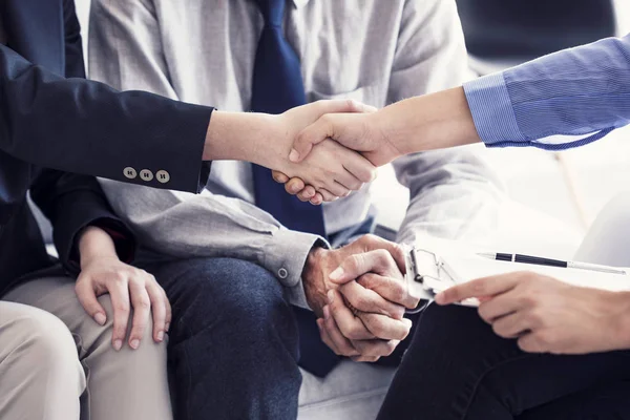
The camera sees the surface at [403, 144] at a depth of 1252 mm.
In terms of distance to the camera, between the shirt cuff seen at [291, 260] and the metal clip on clipboard the larger belongs to the shirt cuff.
From where the picture was taken, the surface at [106, 333] is about 1164 mm away.
The vector from the black pen seen at [549, 263] to the surface at [403, 144] has a length of 217 mm.
The depth of the black pen is 1121 mm.
